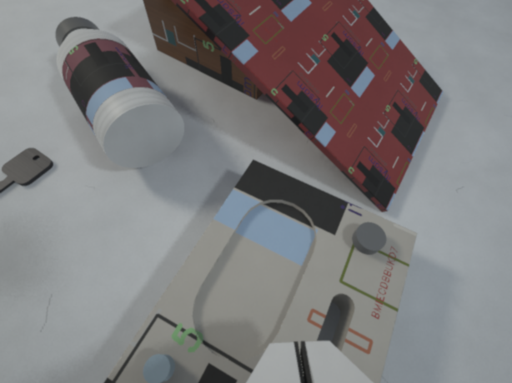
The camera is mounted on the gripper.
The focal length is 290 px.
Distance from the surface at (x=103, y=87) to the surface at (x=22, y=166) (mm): 77
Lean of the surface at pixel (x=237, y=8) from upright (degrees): 63
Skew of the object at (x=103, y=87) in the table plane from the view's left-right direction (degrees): 55
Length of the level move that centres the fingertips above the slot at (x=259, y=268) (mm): 35
